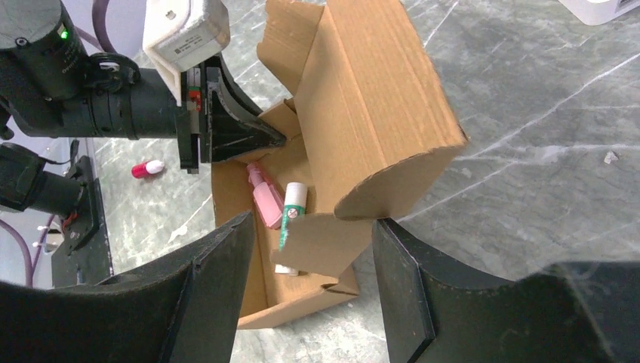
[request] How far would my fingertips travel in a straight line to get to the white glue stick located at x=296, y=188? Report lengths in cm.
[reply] 14.9 cm, roughly.
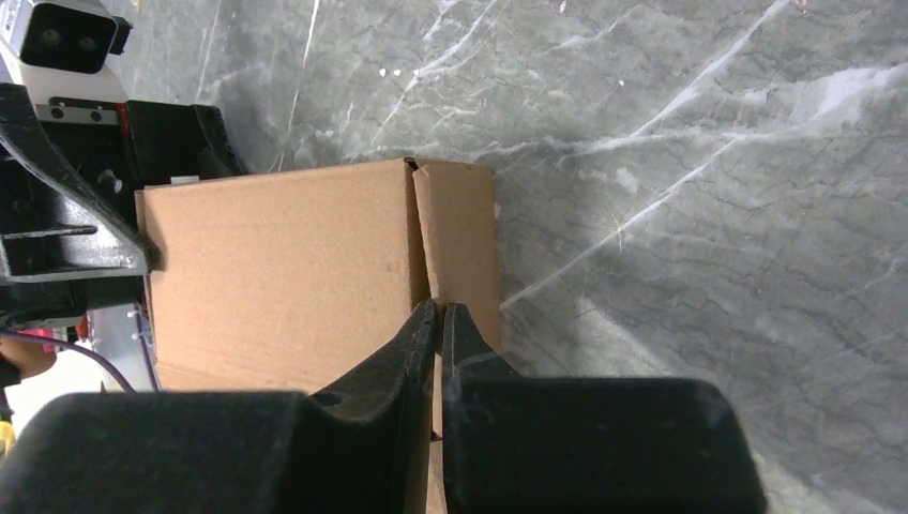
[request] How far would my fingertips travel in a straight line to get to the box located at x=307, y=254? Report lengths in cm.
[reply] 6.3 cm, roughly.
